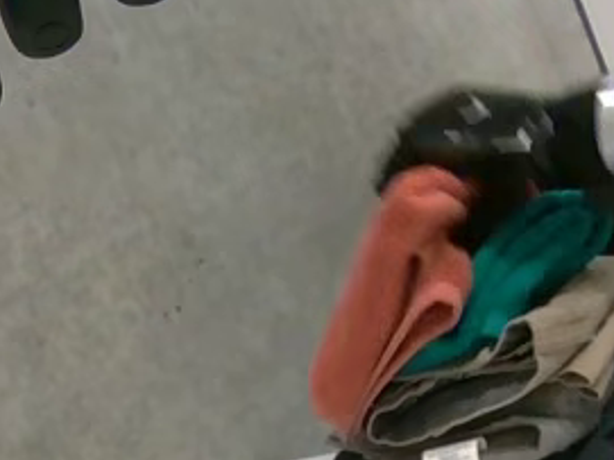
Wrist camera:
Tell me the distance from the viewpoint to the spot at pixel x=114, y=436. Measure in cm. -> 85.9 cm
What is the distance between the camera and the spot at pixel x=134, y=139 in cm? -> 101.5 cm
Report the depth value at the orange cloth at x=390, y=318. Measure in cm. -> 61.0 cm
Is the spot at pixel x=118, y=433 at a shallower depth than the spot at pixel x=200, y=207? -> yes
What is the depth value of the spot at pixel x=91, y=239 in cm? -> 91.8 cm
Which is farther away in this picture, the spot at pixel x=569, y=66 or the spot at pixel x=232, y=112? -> the spot at pixel x=569, y=66
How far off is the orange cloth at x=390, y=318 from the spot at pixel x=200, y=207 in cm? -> 50.3 cm
